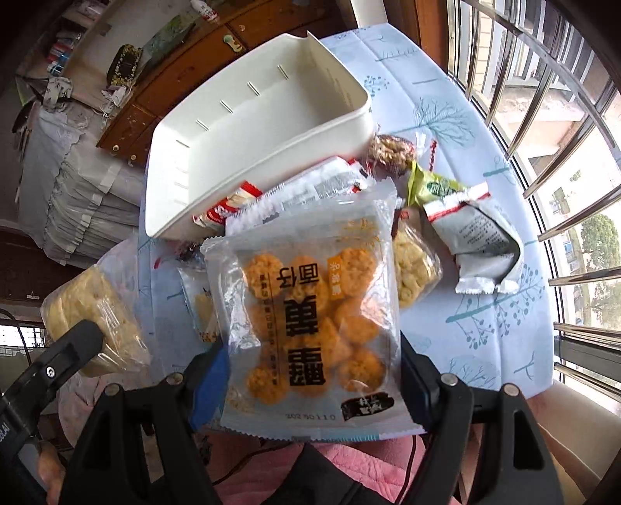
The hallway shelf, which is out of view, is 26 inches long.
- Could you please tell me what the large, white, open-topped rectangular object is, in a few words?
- A plastic storage bin
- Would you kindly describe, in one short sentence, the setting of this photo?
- It is an indoor room beside a curved window with metal bars.
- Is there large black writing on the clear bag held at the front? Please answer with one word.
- Yes
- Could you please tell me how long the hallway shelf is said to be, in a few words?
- 26 inches
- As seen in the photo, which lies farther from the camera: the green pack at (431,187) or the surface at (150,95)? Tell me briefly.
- The surface at (150,95).
